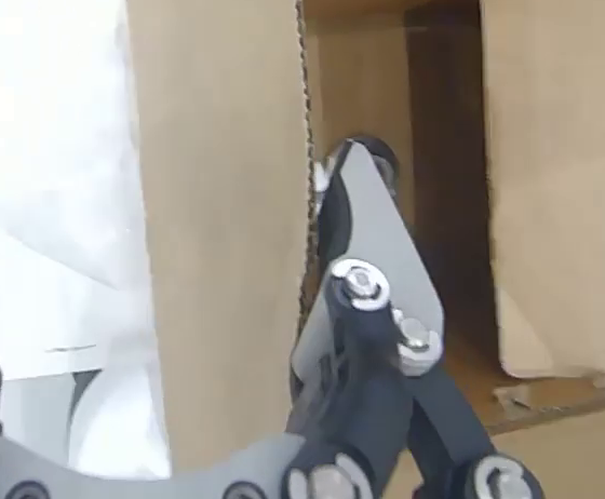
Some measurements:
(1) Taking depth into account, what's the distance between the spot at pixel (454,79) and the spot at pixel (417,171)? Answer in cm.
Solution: 7.5 cm
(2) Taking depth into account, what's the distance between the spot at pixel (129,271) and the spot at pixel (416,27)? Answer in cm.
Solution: 27.9 cm
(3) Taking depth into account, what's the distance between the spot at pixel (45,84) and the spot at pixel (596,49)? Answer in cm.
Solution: 31.4 cm
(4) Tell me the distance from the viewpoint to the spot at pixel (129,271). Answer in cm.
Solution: 34.7 cm
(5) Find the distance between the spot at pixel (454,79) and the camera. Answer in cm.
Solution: 42.1 cm
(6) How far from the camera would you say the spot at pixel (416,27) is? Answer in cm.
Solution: 40.3 cm
